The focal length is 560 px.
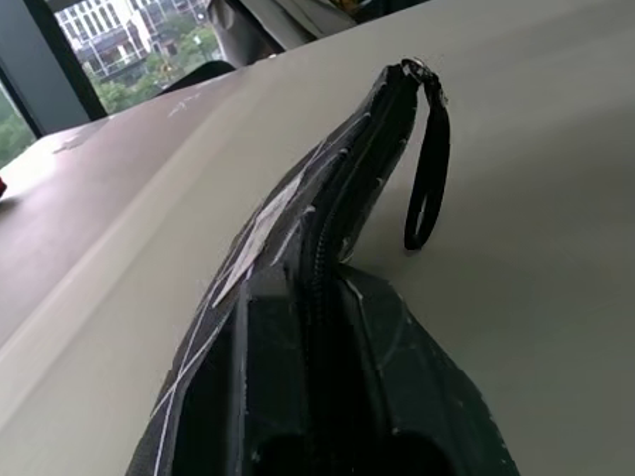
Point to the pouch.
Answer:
(286, 216)

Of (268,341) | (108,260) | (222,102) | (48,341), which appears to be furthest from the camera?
(222,102)

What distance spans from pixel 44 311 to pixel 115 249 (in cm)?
5.9

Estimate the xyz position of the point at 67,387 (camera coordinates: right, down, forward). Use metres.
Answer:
(-0.108, 0.065, 0.232)

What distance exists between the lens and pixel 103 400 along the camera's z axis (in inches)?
8.55

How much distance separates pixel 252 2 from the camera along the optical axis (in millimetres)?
1067

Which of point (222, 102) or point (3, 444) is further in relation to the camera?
point (222, 102)

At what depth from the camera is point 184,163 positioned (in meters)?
0.434

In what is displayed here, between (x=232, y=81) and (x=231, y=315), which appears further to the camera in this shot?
(x=232, y=81)

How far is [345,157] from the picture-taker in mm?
123

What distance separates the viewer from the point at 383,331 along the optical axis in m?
0.072

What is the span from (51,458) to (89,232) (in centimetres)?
20.9

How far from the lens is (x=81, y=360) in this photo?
24.6 centimetres

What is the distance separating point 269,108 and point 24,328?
0.270 m

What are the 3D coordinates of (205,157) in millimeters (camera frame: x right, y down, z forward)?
(-86, -61, 426)

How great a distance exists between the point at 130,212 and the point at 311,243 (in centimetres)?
31.4

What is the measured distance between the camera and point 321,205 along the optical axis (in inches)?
4.22

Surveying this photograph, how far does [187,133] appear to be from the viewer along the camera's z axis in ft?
1.645
